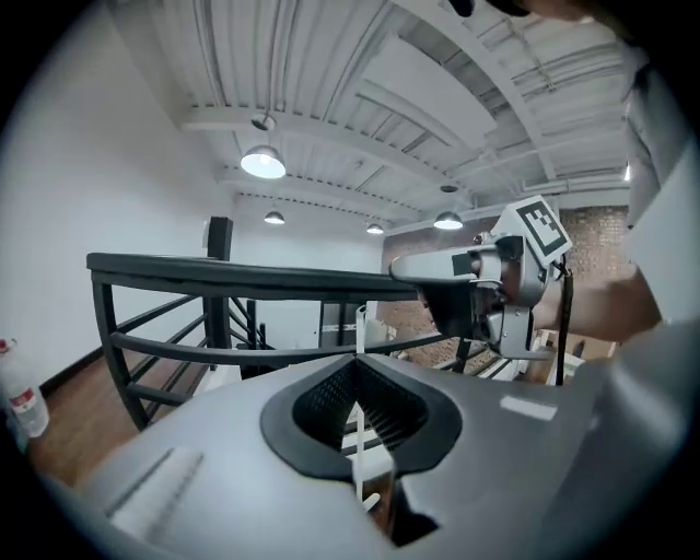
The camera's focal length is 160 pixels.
<question>What's the z-distance of the surface at x=209, y=203 from the camera in feet? Digits only.</question>
<answer>9.2</answer>
<question>For the log: distance between the surface at x=209, y=203 and the surface at x=365, y=189 in feet? Digits only.</question>
<answer>12.6</answer>
<question>Tell me the distance between the camera and the surface at x=415, y=308. [feet] Digits only.</question>
<answer>16.9</answer>
